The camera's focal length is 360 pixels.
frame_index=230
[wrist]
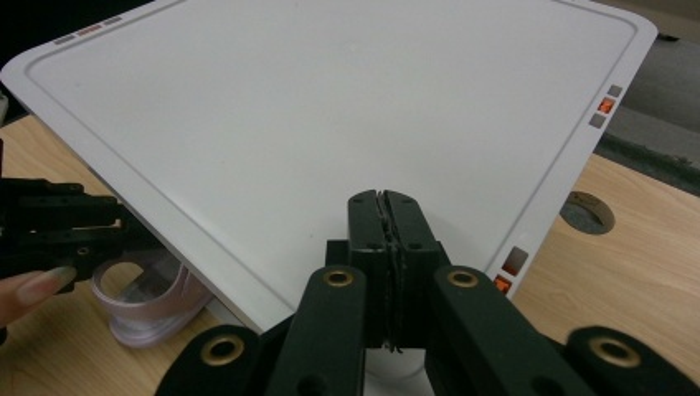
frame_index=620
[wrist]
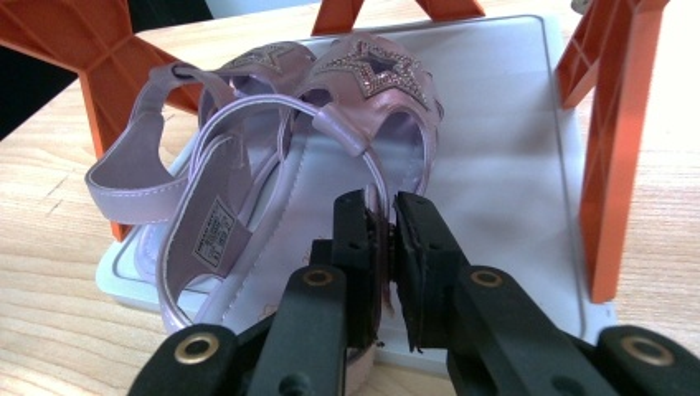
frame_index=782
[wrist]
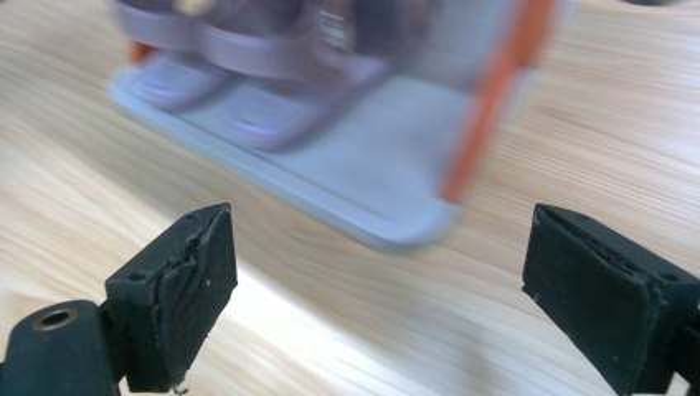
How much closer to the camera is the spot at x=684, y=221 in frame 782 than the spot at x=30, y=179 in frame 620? 5.7 inches
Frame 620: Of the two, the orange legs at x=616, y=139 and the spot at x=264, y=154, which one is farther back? the spot at x=264, y=154
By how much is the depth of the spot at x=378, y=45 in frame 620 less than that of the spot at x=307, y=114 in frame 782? 2.0 inches
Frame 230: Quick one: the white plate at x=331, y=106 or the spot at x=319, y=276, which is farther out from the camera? the white plate at x=331, y=106
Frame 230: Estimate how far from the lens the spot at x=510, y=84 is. 6.4 inches
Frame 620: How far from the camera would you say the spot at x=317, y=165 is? 8.1 inches
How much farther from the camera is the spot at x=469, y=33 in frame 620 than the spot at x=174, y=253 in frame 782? 7.2 inches
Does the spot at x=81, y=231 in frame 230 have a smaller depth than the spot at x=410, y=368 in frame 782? no
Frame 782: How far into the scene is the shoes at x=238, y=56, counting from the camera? 6.5 inches
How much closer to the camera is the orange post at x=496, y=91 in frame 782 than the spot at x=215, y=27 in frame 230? 2.3 inches
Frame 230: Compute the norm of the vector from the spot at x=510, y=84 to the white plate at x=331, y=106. 3.3 inches
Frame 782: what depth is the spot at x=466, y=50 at 8.7 inches
